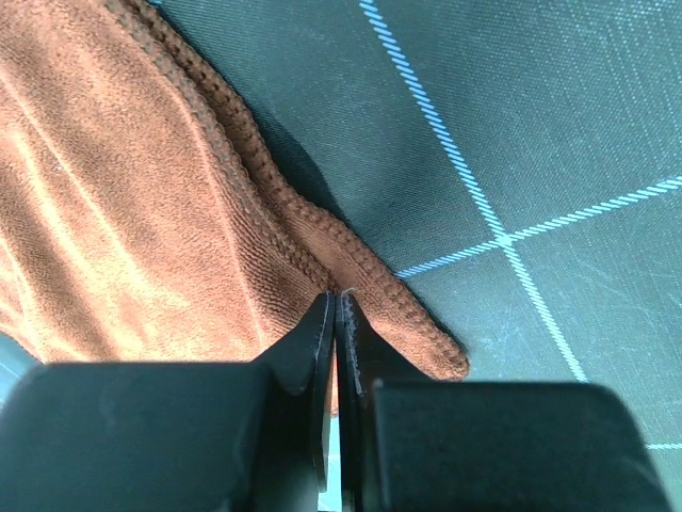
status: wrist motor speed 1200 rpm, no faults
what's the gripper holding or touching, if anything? Seems to be at the cloth's stitched edge
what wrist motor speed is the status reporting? The wrist motor speed is reported as 1200 rpm.
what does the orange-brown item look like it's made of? Soft, fuzzy fabric, like microfiber or terry
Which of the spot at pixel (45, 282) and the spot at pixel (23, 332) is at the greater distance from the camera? spot at pixel (23, 332)
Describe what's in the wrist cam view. A two-jaw black gripper points into the frame from the bottom edge. A folded orange-brown cloth with a stitched border covers the left side, with one corner near the jaw tips. Under it is a dark green-grey surface marked with light blue lines that cross.
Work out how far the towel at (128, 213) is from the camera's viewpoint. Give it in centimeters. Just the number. 15.6
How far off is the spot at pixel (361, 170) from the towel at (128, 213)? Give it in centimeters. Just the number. 9.2
